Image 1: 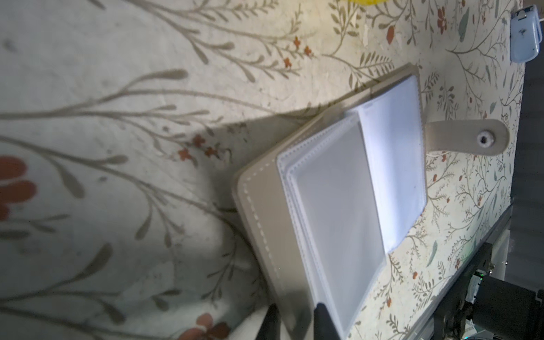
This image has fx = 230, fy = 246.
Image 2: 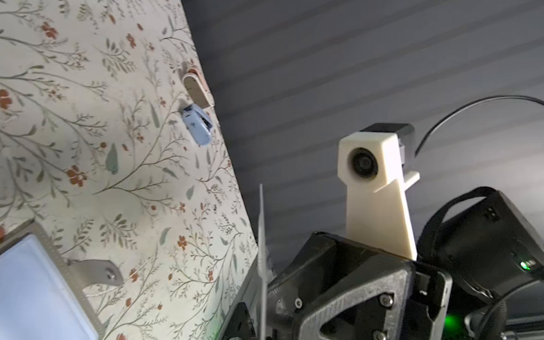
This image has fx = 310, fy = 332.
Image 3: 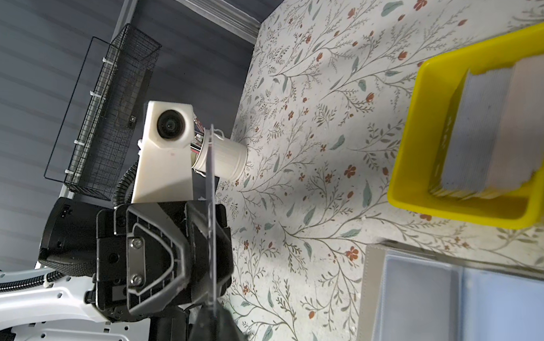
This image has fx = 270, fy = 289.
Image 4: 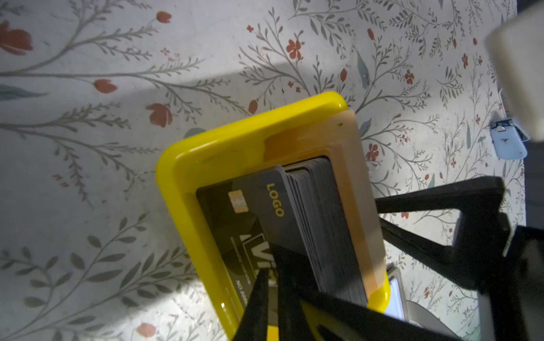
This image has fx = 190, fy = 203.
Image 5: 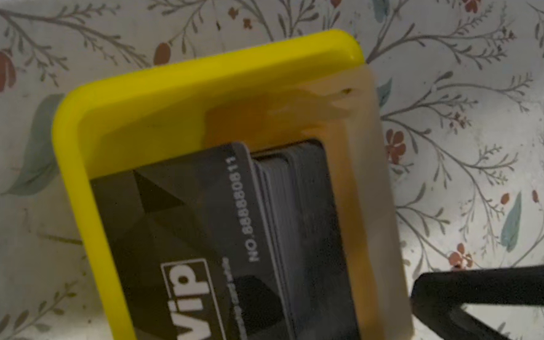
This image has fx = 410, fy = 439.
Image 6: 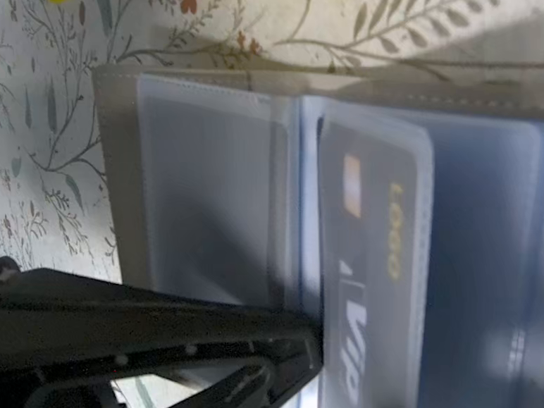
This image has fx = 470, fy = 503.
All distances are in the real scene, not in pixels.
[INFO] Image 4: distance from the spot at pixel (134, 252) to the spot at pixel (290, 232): 3.1 inches
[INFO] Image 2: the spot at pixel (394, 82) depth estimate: 23.6 inches
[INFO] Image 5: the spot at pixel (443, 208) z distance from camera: 9.1 inches
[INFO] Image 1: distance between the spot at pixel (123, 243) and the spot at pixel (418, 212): 7.2 inches
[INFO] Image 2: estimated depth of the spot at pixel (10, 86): 9.2 inches
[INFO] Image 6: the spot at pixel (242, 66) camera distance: 5.8 inches
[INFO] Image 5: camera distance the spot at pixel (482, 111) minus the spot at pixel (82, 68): 5.0 inches
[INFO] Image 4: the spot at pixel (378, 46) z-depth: 6.8 inches
